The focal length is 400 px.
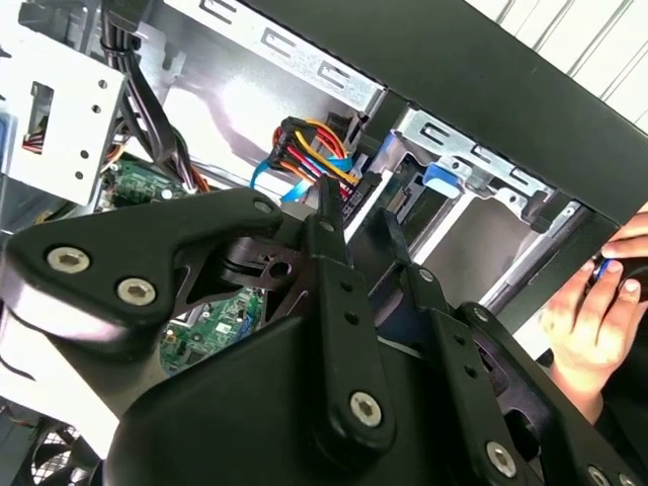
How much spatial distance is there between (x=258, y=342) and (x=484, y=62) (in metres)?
0.128

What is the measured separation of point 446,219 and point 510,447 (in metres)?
0.138

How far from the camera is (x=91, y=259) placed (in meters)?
0.069

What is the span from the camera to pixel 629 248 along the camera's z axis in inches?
14.68

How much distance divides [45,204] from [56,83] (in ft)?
0.297

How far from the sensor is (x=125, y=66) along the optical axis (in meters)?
0.171

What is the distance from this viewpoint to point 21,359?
0.221 ft

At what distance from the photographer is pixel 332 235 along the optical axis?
0.120 meters

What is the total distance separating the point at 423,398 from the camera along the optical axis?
84mm

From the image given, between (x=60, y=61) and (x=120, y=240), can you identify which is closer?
(x=120, y=240)

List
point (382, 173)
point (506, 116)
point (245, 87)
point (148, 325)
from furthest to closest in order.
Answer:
point (245, 87) → point (382, 173) → point (506, 116) → point (148, 325)

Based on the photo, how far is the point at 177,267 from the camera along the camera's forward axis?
90mm

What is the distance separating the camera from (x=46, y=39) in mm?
137

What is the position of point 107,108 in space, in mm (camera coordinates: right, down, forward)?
(-82, -50, 151)

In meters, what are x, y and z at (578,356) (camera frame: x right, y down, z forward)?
(0.268, 0.122, 0.415)

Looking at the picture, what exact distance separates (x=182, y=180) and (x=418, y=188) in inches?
6.27

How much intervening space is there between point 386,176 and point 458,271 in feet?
0.373

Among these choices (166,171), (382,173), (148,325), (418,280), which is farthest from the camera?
(166,171)

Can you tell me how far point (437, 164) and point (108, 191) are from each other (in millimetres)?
257

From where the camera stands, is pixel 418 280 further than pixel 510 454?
Yes

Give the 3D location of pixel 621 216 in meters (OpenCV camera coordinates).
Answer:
(0.136, -0.011, 0.180)

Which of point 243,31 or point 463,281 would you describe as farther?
point 463,281

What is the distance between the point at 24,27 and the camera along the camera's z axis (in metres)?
0.136
